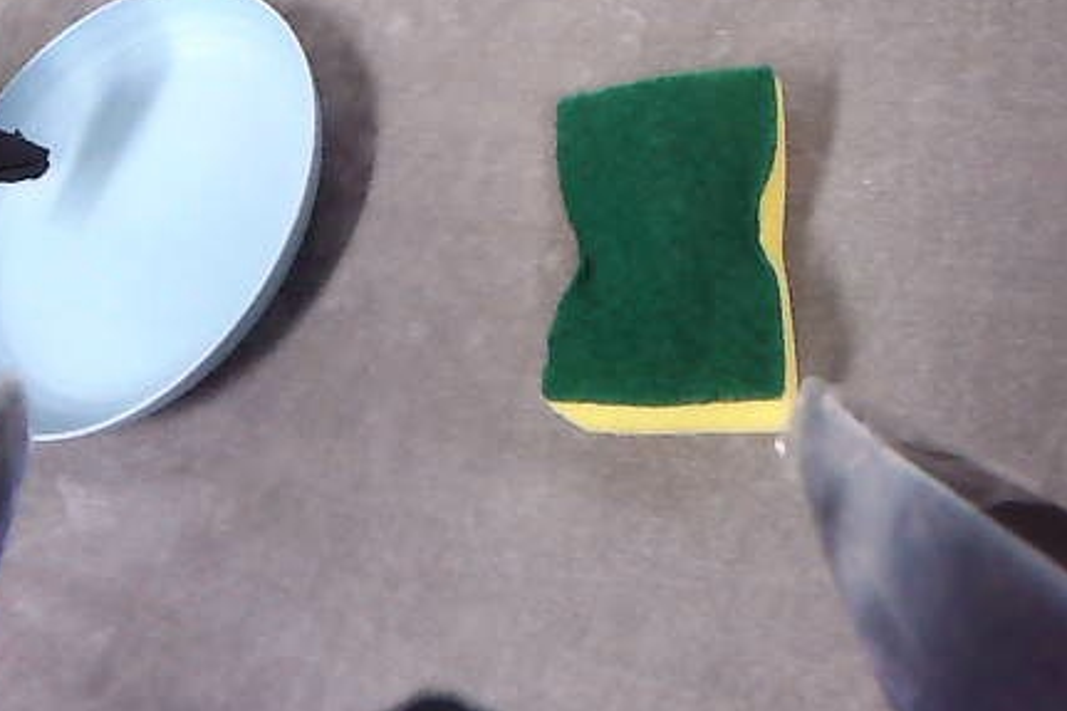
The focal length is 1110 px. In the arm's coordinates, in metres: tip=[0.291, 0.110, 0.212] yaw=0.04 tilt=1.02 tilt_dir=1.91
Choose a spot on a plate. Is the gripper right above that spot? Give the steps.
Plate: at (97, 281)
Spot straight below the gripper: (757, 695)
Gap right in the image ≈ -0.239 m
Gap up in the image ≈ 0.171 m
Image right, in the arm's axes = (cos(yaw), sin(yaw)) = (cos(0.04), sin(0.04)) = (0.999, 0.040)
Image up, in the arm's axes = (-sin(yaw), cos(yaw)) = (-0.040, 0.999)
Move = gap right × image right + gap up × image up = -0.239 × (0.999, 0.040) + 0.171 × (-0.040, 0.999) = (-0.246, 0.161) m
Goal = tip + move = (0.291, 0.110) + (-0.246, 0.161) = (0.045, 0.271) m
Distance to move = √((-0.246)² + 0.161²) = 0.294 m
Lined up (within 0.02 m)? 0.294 ≥ 0.02, so no
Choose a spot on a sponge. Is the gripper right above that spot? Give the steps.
Sponge: at (672, 338)
Spot straight below the gripper: (757, 695)
Gap right in the image ≈ -0.002 m
Gap up in the image ≈ 0.083 m
Image right, in the arm's axes = (cos(yaw), sin(yaw)) = (cos(0.04), sin(0.04)) = (0.999, 0.040)
Image up, in the arm's axes = (-sin(yaw), cos(yaw)) = (-0.040, 0.999)
Move = gap right × image right + gap up × image up = -0.002 × (0.999, 0.040) + 0.083 × (-0.040, 0.999) = (-0.005, 0.083) m
Goal = tip + move = (0.291, 0.110) + (-0.005, 0.083) = (0.286, 0.193) m
Distance to move = √((-0.005)² + 0.083²) = 0.083 m
Lined up (within 0.02 m)? 0.083 ≥ 0.02, so no
